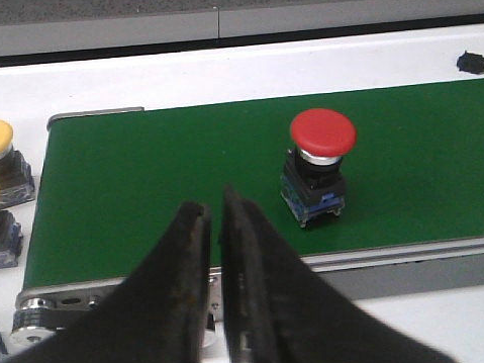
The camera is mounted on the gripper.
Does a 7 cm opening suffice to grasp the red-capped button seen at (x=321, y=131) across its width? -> Yes
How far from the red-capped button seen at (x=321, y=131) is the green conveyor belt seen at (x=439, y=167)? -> ~12.5 cm
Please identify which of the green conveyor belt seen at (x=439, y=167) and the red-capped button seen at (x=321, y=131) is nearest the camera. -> It looks like the red-capped button is nearer.
